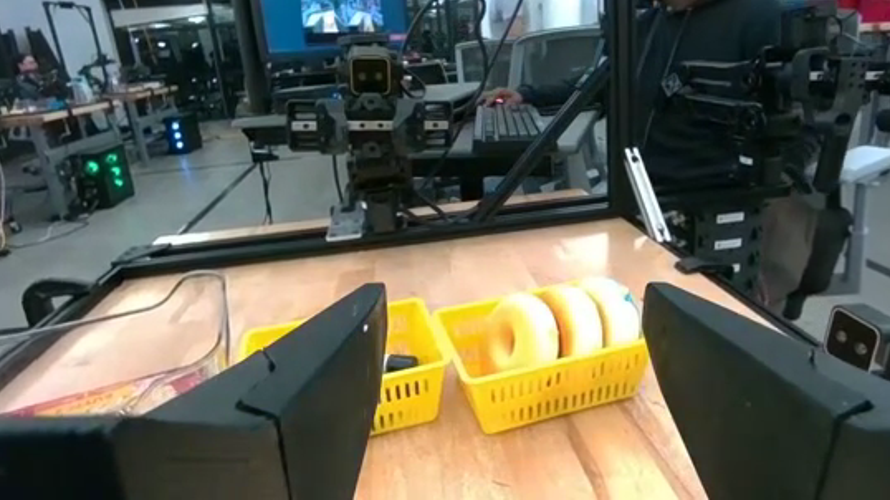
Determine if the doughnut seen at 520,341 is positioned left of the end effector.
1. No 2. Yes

1.

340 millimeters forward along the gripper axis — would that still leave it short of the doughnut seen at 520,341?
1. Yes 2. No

2.

